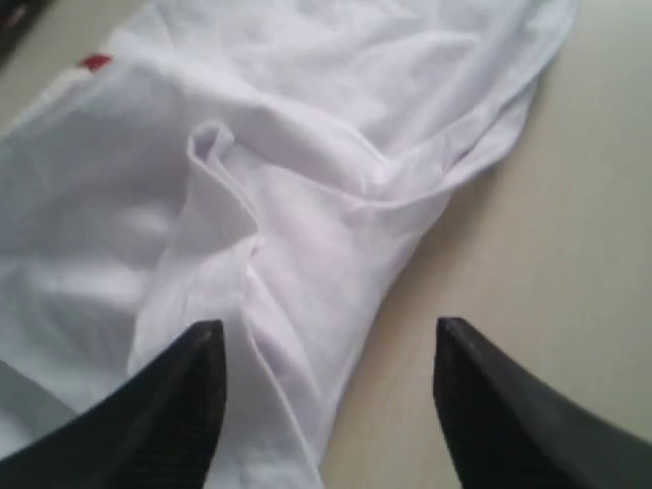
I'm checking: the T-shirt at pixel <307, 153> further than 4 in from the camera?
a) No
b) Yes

b

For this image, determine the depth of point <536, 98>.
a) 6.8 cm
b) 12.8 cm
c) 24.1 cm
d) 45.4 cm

c

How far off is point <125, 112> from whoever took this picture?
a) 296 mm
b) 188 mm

b

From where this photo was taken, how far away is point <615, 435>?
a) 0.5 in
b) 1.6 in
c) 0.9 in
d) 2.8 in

d

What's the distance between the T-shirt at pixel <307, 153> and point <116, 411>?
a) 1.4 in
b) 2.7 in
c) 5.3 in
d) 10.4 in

c

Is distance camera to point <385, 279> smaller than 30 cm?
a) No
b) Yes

b

